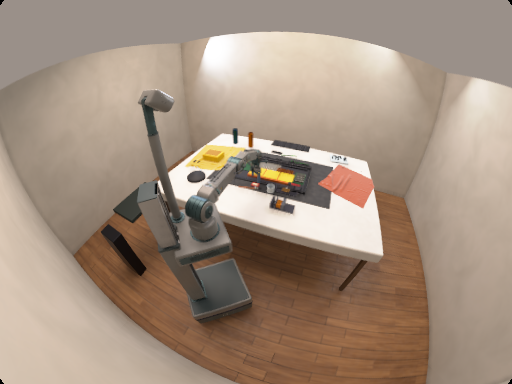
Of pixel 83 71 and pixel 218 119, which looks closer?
pixel 83 71

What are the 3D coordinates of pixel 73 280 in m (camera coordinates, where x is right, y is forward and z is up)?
(-1.084, 0.672, -0.526)

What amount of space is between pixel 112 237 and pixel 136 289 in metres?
0.635

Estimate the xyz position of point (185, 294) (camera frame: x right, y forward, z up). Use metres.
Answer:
(-0.667, 1.542, -0.969)

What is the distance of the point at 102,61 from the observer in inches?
56.45

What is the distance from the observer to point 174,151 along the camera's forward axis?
132.71 inches

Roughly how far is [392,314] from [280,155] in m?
2.121

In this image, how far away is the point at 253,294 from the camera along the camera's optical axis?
1585 millimetres

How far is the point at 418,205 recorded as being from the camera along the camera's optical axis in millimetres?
2136

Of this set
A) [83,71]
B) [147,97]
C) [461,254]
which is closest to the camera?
[147,97]

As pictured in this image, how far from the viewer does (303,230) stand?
1259 millimetres

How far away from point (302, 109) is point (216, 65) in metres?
1.583

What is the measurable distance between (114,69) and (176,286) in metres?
2.764

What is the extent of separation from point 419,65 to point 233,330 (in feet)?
12.265

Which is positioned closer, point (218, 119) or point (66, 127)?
point (66, 127)

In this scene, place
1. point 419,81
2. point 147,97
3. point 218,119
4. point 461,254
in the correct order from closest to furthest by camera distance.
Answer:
point 147,97 < point 461,254 < point 419,81 < point 218,119

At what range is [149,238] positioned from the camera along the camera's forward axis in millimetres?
2041

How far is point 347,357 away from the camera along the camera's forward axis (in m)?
1.037

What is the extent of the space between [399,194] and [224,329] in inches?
129.89

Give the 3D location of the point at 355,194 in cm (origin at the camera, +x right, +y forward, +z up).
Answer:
(90.2, 157.1, -2.3)

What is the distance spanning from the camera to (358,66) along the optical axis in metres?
1.911

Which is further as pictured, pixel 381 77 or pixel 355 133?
pixel 355 133

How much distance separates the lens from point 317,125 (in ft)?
8.730
